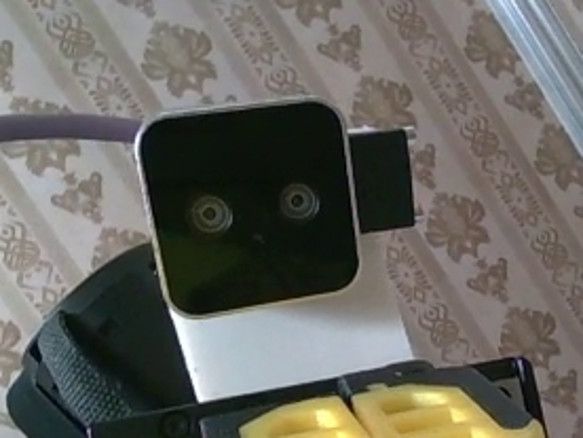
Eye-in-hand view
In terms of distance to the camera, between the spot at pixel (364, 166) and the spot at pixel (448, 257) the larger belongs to the spot at pixel (448, 257).
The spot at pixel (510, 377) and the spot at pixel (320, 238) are 58 mm apart.
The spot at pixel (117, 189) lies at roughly 790 mm from the camera.
